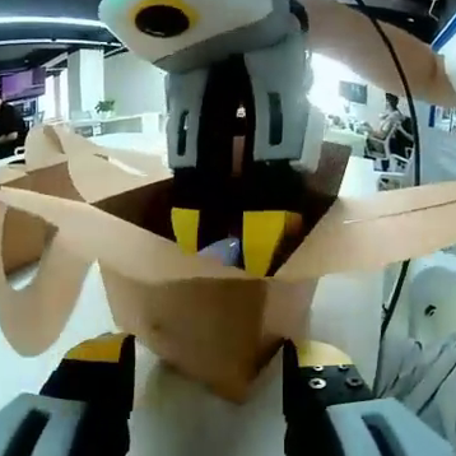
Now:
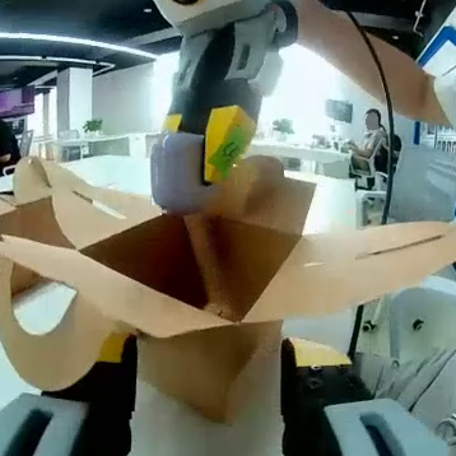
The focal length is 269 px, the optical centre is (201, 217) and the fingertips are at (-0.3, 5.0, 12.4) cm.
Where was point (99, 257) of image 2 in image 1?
[112, 211]
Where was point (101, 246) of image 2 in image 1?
[114, 201]
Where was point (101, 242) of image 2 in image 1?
[115, 197]
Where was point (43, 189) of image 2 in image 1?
[57, 155]
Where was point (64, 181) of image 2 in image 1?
[78, 146]
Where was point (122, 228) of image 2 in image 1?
[140, 184]
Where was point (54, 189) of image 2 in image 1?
[68, 155]
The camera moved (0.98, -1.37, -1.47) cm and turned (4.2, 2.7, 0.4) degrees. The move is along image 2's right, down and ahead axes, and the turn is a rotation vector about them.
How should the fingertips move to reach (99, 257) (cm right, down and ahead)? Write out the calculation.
In image 1: (112, 211)
Lens distortion: too large to triangulate
Depth by eye ≈ 14.8 cm
Right of the camera ≈ -5.9 cm
Down from the camera ≈ 2.4 cm
Offset = (right, down, depth) - fingertips = (-5.9, 2.4, 14.8) - (-0.3, 5.0, 12.4) = (-5.6, -2.6, 2.4) cm
If I closed now, would that point be between the fingertips? no
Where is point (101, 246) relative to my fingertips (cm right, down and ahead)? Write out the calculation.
In image 1: (114, 201)
Lens distortion: too large to triangulate
Depth by eye ≈ 14.8 cm
Right of the camera ≈ -5.8 cm
Down from the camera ≈ 1.7 cm
Offset = (right, down, depth) - fingertips = (-5.8, 1.7, 14.8) - (-0.3, 5.0, 12.4) = (-5.5, -3.3, 2.4) cm
If I closed now, would that point be between the fingertips? no
